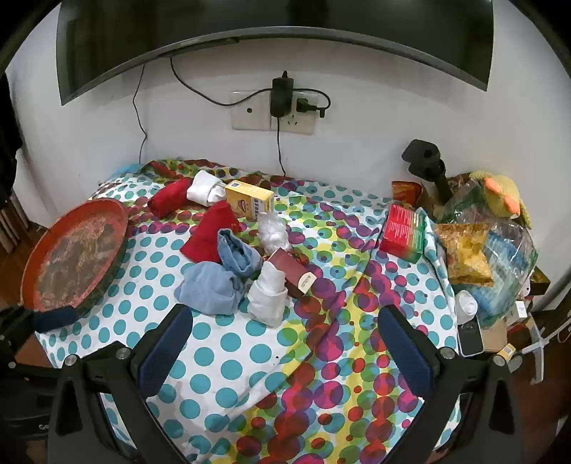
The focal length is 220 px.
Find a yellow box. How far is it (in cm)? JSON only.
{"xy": [248, 200], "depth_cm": 35.6}
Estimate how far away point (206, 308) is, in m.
0.245
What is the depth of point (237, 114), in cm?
38.2
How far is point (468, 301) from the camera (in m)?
0.274
